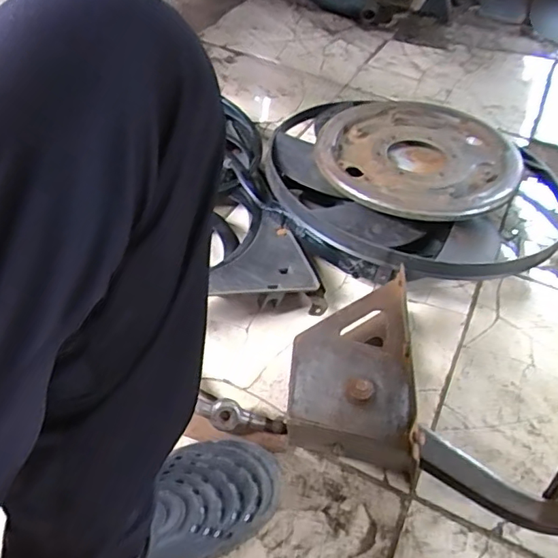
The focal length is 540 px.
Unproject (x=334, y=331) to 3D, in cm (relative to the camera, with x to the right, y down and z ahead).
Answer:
(6.5, 6.1, 62.8)

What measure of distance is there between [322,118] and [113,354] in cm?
66.1

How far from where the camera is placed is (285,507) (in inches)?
22.05

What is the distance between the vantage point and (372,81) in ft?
3.473

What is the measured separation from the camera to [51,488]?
0.386m

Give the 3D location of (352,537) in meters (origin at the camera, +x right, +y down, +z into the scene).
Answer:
(0.074, 0.260, 0.542)

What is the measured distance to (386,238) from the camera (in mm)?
685

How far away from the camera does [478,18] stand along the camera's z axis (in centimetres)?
108.4

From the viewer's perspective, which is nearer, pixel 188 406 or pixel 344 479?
pixel 188 406

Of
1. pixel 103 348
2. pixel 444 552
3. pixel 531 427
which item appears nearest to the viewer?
pixel 103 348

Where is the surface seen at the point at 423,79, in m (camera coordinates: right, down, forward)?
(0.278, -0.384, 1.039)

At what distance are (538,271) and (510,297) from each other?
6.2cm

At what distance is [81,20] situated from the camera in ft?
0.861

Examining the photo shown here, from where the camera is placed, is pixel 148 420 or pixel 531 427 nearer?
pixel 148 420

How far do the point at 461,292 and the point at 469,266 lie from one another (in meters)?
0.109

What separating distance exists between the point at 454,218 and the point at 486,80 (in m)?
0.483

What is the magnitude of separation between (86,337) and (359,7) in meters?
1.046

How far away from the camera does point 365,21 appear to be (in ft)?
3.823

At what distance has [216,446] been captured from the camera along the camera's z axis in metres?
0.557

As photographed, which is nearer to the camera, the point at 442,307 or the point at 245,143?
the point at 442,307

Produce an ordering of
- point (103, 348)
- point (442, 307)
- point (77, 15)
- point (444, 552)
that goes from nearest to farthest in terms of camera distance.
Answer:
point (77, 15) → point (103, 348) → point (444, 552) → point (442, 307)

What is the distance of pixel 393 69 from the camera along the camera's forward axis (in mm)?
1058

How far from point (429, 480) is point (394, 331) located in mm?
160
